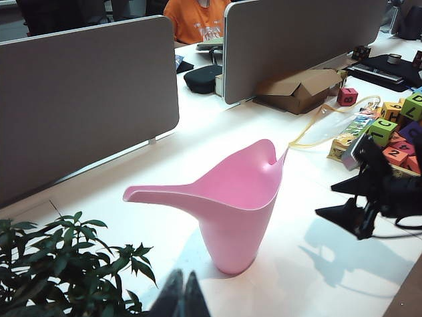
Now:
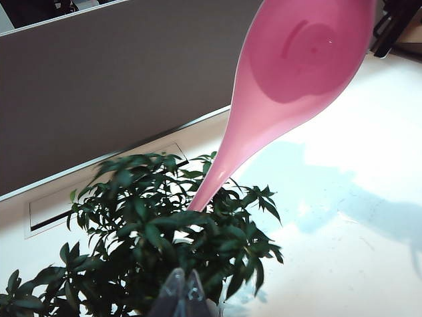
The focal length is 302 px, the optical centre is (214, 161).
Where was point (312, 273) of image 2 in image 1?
out of view
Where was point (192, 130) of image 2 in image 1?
[70, 185]
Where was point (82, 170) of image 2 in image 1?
out of view
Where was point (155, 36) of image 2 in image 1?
[15, 86]
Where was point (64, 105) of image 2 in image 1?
out of view
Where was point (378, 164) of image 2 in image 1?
hidden
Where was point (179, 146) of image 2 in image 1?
[53, 204]
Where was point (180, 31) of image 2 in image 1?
[47, 81]
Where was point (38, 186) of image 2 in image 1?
out of view
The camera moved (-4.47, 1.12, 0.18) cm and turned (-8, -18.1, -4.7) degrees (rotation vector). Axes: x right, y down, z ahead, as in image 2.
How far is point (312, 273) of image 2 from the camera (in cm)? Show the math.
Same point in image 1: out of view, so can't triangulate
Depth ~ 51.1 cm
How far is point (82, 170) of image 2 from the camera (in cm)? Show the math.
Same point in image 1: out of view, so can't triangulate
Depth ~ 78.8 cm
